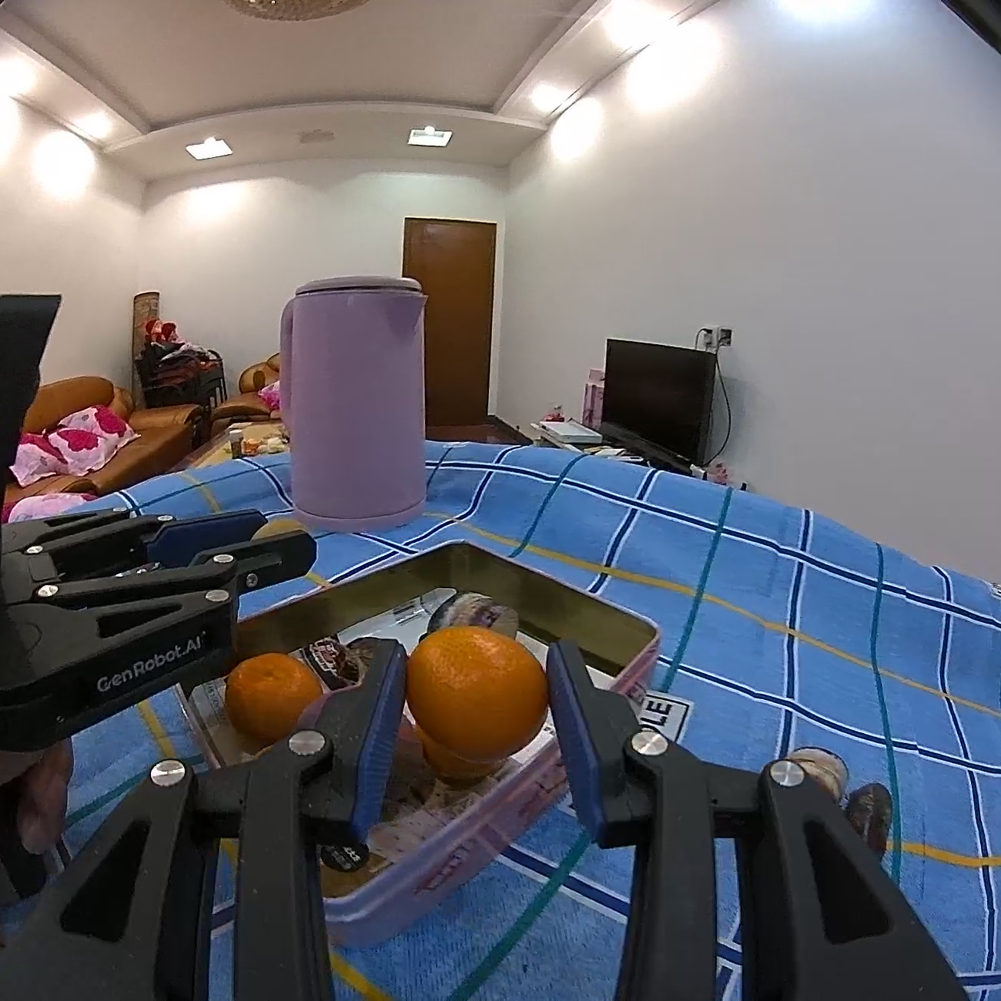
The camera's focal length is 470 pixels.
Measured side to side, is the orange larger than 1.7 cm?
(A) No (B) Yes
(B) Yes
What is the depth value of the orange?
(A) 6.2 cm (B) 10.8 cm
(B) 10.8 cm
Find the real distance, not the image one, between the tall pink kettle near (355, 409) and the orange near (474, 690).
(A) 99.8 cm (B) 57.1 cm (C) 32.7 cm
(C) 32.7 cm
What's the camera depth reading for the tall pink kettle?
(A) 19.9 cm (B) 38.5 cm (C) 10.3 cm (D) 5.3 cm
(B) 38.5 cm
